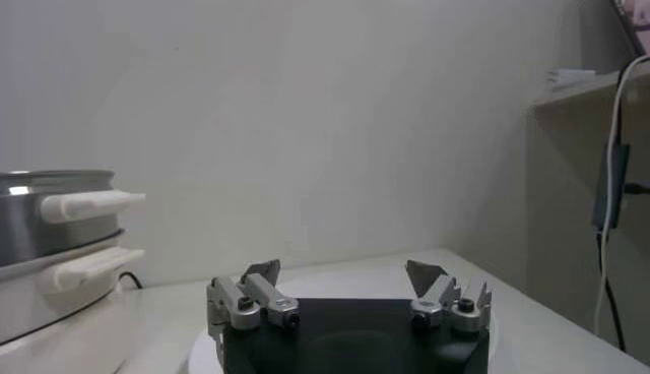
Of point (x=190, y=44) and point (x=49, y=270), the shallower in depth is point (x=49, y=270).
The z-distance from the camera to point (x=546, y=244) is 80.0 centimeters.
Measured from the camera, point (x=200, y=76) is 65.6 centimeters away.
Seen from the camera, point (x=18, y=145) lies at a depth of 64.5 centimeters.
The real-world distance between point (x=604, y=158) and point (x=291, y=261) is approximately 58.2 centimeters.
